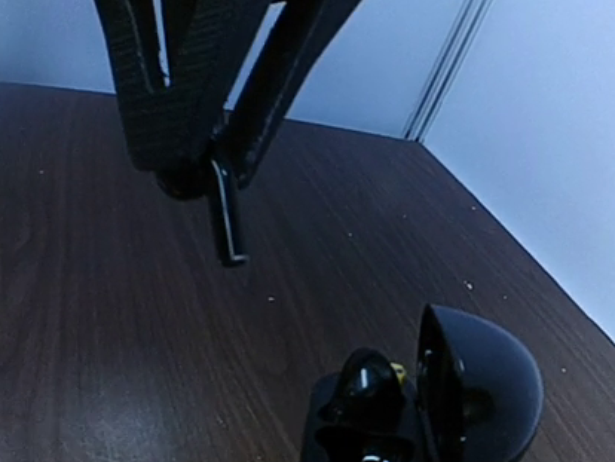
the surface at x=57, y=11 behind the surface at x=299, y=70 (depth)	0.449 m
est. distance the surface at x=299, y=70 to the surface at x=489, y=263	0.530 m
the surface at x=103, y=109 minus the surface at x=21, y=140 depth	0.109 m
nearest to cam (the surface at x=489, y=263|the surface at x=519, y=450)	The surface at x=519, y=450
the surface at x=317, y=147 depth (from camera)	0.684 m
